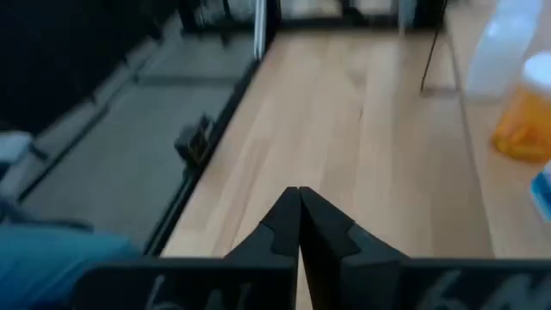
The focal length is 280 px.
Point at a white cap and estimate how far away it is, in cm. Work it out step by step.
Pixel: (536, 71)
Edges: (536, 55), (536, 91)
Apparent span = 91 - 55 = 36 px
Actual span ~ 2.3 cm
Distance from the camera = focal length * actual span / apparent span = 280 * 2.3 / 36 = 17.9 cm
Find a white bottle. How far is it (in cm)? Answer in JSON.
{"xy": [511, 26], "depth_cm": 21.9}
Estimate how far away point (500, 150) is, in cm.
21.3
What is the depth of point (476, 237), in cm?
31.3
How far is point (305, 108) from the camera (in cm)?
51.2
